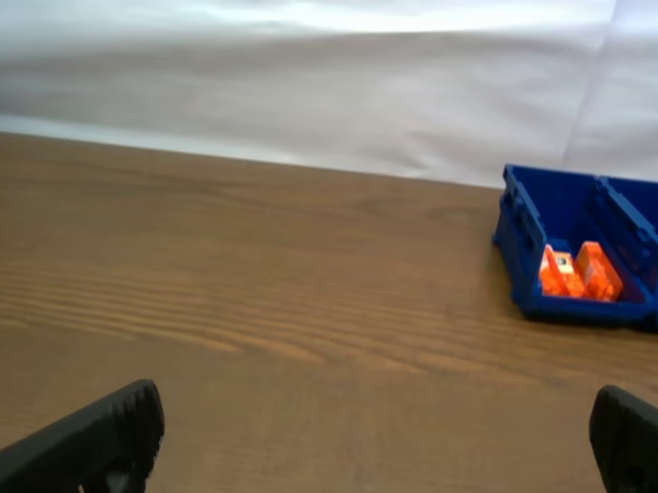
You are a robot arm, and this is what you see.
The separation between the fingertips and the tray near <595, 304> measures 0.316 metres.
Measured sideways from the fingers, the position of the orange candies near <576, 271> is 0.176 metres right.
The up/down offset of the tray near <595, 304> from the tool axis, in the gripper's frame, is 0.125 metres down.
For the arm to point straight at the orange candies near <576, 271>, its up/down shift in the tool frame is 0.131 metres down.
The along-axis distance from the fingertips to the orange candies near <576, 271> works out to 0.301 metres.
